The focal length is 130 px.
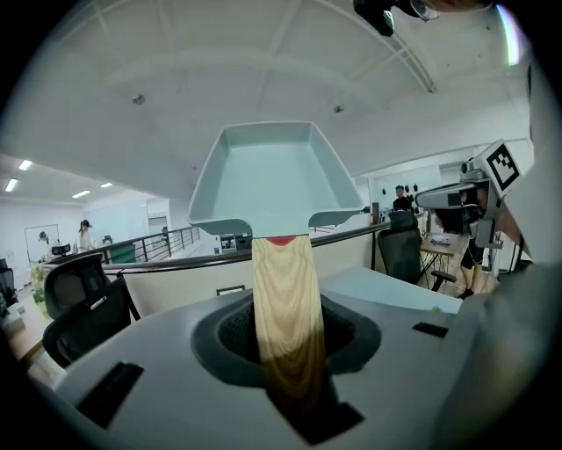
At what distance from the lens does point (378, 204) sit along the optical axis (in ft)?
10.34

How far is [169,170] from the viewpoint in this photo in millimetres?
3231

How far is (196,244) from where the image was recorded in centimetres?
537.5

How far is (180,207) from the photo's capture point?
182.05 inches

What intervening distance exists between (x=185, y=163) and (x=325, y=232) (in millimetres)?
5825

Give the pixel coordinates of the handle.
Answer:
(284, 299)

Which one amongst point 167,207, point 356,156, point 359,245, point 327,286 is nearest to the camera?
point 327,286

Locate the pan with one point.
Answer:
[272,180]

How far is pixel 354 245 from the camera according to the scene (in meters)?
0.95

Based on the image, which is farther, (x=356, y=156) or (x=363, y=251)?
(x=356, y=156)

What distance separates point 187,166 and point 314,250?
5.09 m

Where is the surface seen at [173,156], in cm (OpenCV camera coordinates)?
(-326.5, -197.9, 300.9)

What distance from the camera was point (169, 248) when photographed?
360.7cm

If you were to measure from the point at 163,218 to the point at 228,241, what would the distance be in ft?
11.38

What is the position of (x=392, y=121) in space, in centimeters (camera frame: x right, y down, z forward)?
(248.5, -233.0, 208.9)

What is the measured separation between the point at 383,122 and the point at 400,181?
243.9 centimetres

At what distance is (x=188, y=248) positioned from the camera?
15.487ft

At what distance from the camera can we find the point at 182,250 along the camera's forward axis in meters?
4.29

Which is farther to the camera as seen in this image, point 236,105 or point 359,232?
point 236,105
